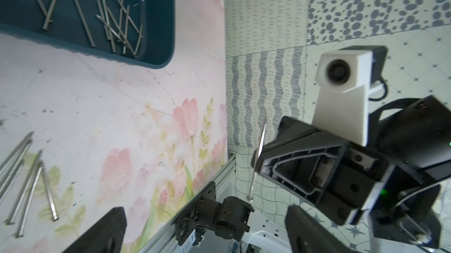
[request] Looking at this frame, should the TCP go left to align with the thin dark grey metal nail at pixel (79, 9)? Format: JSON
[reply] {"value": true}
[request] How far forward is the thin dark grey metal nail at pixel (79, 9), measured from the fingertips along where the gripper points (centimetres)? Format: JSON
[reply] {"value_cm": 19.7}
[request] How far do you have to raise or lower the gripper, in its own frame, to point straight at the thin dark grey metal nail at pixel (79, 9) (centimetres)? Format: JSON Positive means down.
[reply] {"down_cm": -10.8}
